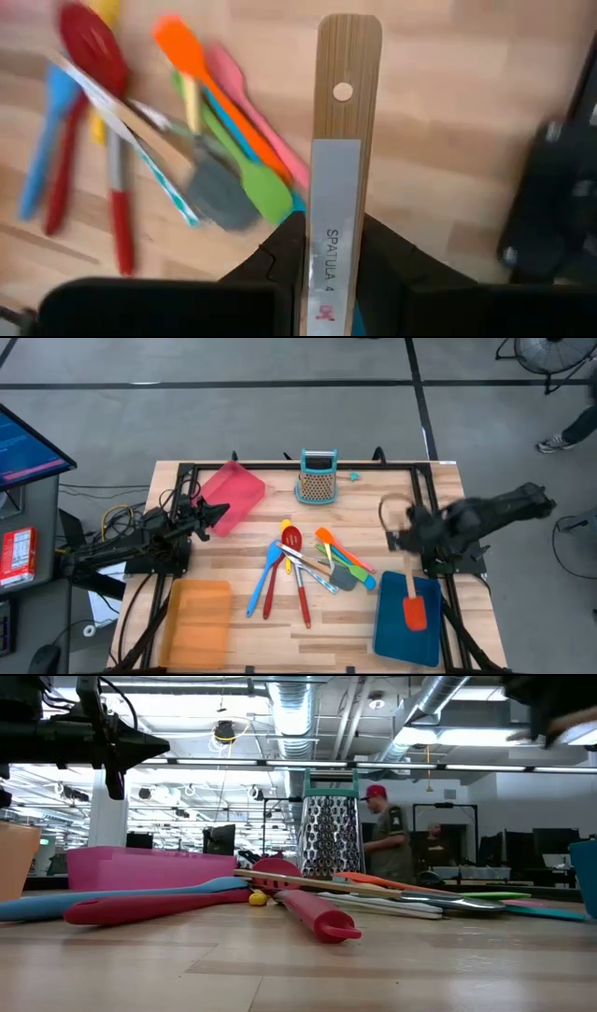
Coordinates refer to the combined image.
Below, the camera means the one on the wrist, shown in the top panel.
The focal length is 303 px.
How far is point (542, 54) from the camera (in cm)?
24.8
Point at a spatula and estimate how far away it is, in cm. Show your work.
Position in the image: (342, 139)
Endpoints: (310, 173), (366, 177)
Span in the image = √((366 - 310)² + (177 - 173)²) = 56 px
Actual span ≈ 1.4 cm
Distance from the camera = focal length · actual span / span in the image = 303 · 1.4 / 56 = 7.6 cm
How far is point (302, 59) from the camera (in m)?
0.305
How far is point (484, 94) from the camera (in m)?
0.262
